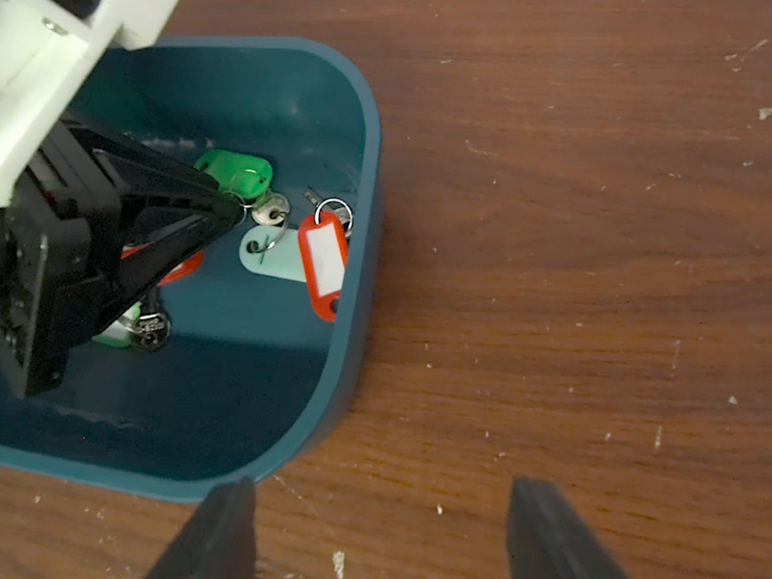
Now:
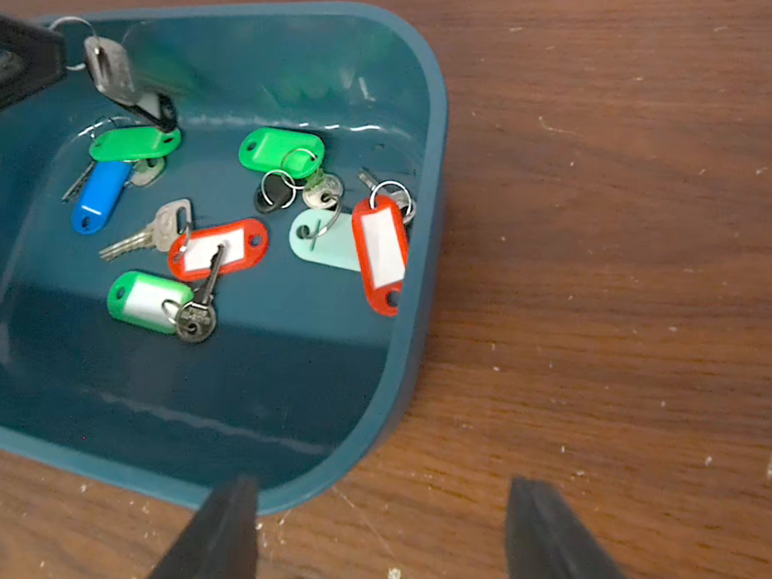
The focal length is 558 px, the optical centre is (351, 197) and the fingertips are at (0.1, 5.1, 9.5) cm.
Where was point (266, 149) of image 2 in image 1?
[217, 170]
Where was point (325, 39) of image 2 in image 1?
[271, 70]
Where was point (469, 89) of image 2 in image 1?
[405, 115]
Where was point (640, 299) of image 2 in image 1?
[551, 299]
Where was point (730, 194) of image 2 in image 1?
[625, 207]
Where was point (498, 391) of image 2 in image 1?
[431, 385]
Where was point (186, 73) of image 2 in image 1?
[140, 99]
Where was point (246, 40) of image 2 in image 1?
[197, 70]
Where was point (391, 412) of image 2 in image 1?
[330, 408]
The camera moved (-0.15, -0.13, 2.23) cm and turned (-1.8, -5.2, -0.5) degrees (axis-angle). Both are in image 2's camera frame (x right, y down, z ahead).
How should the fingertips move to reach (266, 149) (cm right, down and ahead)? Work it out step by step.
Same point in image 1: (217, 170)
Lens distortion: small
With the camera's turn undone = (217, 170) rotated by (1.8, 5.2, 0.5) degrees = (270, 152)
Parallax in x = 270 - 266 = 4 px, too small to triangulate
Depth: about 26.9 cm
Right of the camera = (x - centre x) * depth / focal length = (266 - 351) * 26.9 / 558 = -4.1 cm
Down from the camera = (y - centre y) * depth / focal length = (149 - 197) * 26.9 / 558 = -2.3 cm
Offset = (right, down, depth) - fingertips = (-4.1, -2.3, 26.9) - (0.1, 5.1, 9.5) = (-4.2, -7.4, 17.4) cm
Between the fingers? no
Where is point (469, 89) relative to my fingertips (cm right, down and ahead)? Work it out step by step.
Same point in image 1: (405, 115)
Lens distortion: small, but non-square pixels can throw off triangulation
Depth: about 26.5 cm
Right of the camera: about 5.6 cm
Down from the camera: about -4.8 cm
Offset = (right, down, depth) - fingertips = (5.6, -4.8, 26.5) - (0.1, 5.1, 9.5) = (5.5, -9.9, 17.0) cm
Between the fingers? no
